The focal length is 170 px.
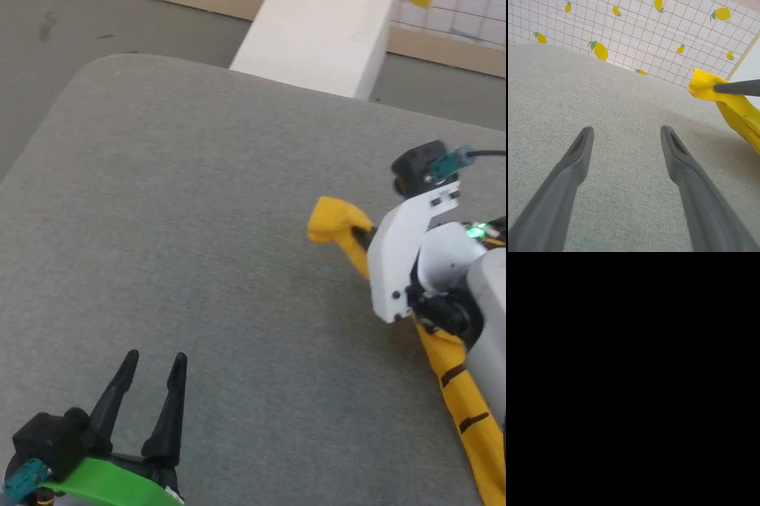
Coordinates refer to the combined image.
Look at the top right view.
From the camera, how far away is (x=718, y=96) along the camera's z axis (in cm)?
25.2

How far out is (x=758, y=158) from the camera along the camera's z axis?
0.304m

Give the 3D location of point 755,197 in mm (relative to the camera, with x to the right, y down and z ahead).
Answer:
(162, 96, 239)

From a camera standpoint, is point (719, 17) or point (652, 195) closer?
point (652, 195)

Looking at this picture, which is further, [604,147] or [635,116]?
[635,116]

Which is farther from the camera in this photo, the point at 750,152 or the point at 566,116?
the point at 750,152

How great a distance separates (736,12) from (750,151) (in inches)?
28.72

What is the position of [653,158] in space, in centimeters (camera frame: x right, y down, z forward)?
(2.6, 4.2, 23.0)

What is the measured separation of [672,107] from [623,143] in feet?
0.503

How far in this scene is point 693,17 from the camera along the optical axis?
2.514 ft

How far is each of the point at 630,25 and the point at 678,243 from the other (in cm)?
88.4

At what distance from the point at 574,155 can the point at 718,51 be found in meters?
0.959

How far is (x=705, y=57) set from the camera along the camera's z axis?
34.12 inches

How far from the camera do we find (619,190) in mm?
185

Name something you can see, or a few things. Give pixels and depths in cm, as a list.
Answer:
- long strip (750,119): 24.8 cm
- lemon-patterned grid panel (624,31): 82.9 cm

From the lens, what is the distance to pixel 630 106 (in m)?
0.297

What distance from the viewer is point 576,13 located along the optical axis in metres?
0.796

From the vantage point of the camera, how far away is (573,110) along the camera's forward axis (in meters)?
0.247
